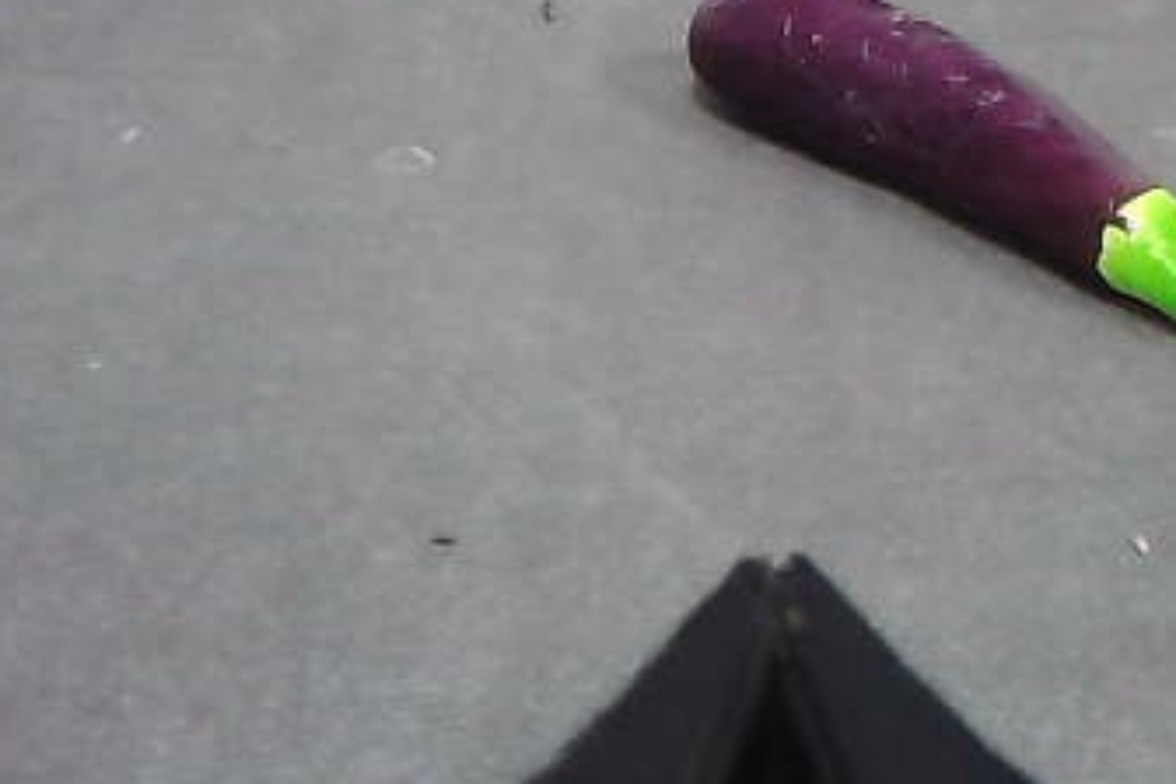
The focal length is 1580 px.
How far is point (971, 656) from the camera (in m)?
0.280
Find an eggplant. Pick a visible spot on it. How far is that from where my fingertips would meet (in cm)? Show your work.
Where the fingertips would meet: pixel (784, 670), depth ≈ 12.3 cm
Eggplant: pixel (939, 131), depth ≈ 39.0 cm
Ahead = object depth - fingertip depth = 39.0 - 12.3 = 26.7 cm
Right of the fingertips ≈ 4.0 cm
Down from the fingertips ≈ -6.9 cm
Distance = √(ahead² + right² + down²) = √(26.7² + 4.0² + (-6.9)²) = 27.9 cm
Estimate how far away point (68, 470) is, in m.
0.313
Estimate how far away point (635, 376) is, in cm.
34.5
